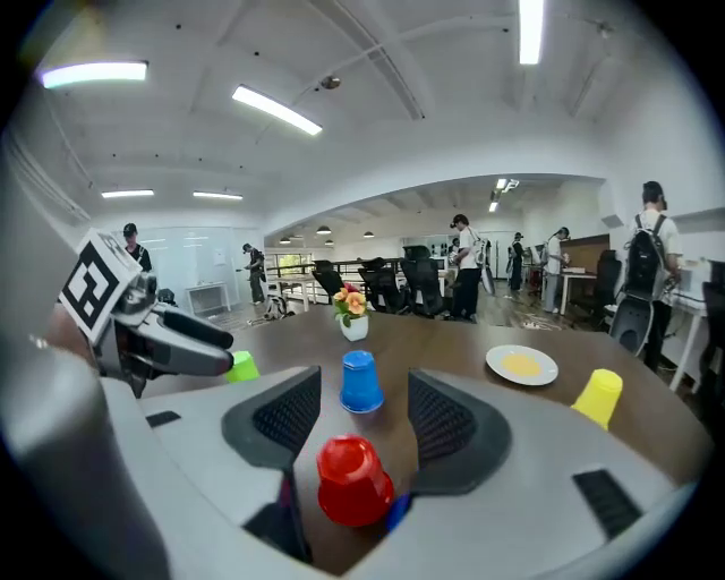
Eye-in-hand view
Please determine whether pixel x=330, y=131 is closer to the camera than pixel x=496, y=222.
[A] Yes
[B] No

A

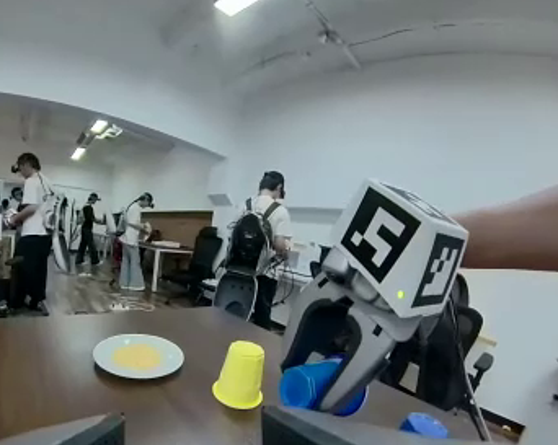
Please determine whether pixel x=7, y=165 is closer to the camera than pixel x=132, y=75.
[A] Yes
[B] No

B

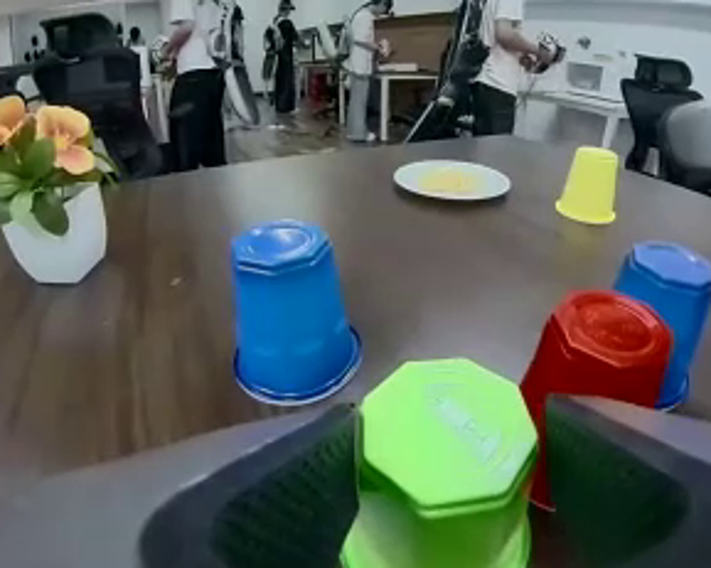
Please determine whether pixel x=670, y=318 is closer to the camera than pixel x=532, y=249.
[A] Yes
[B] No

A

